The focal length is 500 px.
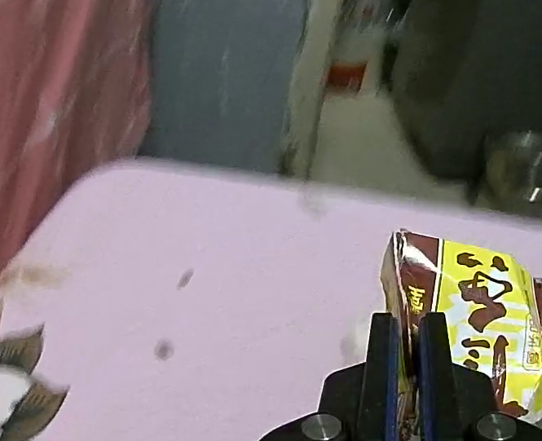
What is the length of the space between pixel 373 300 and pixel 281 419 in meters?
0.089

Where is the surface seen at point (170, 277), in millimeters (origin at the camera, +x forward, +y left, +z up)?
(260, 54, -30)

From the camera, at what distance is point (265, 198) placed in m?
0.321

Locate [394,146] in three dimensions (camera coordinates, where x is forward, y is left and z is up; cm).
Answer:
(137.9, -34.9, 21.1)

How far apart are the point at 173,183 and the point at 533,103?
1.054m

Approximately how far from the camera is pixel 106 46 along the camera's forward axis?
0.438 m

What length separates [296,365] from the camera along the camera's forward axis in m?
0.224

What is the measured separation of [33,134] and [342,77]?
139.5cm

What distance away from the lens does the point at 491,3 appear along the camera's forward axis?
3.066 ft

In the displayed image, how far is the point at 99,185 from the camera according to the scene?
315mm

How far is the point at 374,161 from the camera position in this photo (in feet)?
4.294

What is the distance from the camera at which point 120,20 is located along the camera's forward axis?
0.458 metres

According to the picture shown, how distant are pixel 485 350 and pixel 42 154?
13.03 inches

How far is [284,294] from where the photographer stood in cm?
25.9

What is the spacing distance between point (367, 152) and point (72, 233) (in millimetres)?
1147

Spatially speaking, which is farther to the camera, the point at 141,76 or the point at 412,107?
the point at 412,107

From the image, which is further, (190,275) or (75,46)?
(75,46)

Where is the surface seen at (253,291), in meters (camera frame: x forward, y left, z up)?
(0.259, 0.010, -0.036)

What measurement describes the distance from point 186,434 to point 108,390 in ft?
0.131

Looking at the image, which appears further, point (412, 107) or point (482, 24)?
point (412, 107)

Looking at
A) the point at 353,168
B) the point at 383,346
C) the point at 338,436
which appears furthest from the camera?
the point at 353,168

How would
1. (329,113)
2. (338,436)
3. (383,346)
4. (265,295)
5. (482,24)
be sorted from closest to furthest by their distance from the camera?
1. (338,436)
2. (383,346)
3. (265,295)
4. (482,24)
5. (329,113)

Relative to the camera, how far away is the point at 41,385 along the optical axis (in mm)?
197
